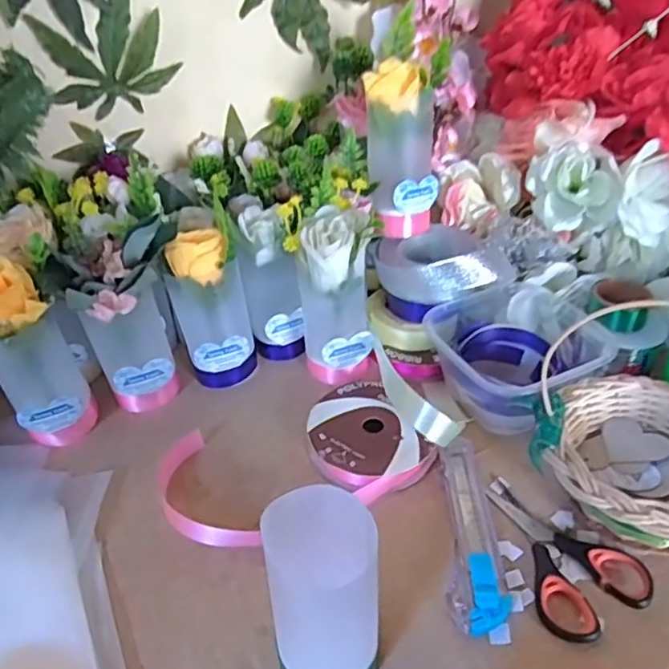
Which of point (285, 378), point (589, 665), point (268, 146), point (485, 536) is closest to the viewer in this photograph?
point (589, 665)

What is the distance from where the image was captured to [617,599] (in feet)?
1.182

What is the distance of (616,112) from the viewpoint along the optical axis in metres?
0.513

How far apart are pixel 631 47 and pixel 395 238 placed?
268mm

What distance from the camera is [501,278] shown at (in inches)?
19.97

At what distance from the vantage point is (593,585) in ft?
1.216

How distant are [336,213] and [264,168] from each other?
0.321 ft

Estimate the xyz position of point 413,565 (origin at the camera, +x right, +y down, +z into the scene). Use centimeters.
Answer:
(4.9, 14.4, 39.3)

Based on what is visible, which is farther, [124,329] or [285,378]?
[285,378]

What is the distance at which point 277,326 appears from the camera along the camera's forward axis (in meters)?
0.535

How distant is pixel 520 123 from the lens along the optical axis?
55.6 cm

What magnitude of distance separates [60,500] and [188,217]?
236mm

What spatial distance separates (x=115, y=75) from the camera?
52.0cm

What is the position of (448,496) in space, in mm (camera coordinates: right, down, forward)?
(78, 110, 426)

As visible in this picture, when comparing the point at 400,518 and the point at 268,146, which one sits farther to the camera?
the point at 268,146

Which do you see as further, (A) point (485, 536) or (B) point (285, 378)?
(B) point (285, 378)

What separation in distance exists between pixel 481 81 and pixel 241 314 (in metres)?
0.332

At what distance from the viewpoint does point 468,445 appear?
0.453 meters

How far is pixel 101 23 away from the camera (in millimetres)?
498

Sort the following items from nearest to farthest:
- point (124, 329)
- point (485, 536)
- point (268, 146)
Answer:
1. point (485, 536)
2. point (124, 329)
3. point (268, 146)

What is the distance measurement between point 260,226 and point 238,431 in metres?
0.160

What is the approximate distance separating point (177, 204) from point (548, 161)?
1.025ft

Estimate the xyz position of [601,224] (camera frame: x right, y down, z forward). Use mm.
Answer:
(223, -92, 525)
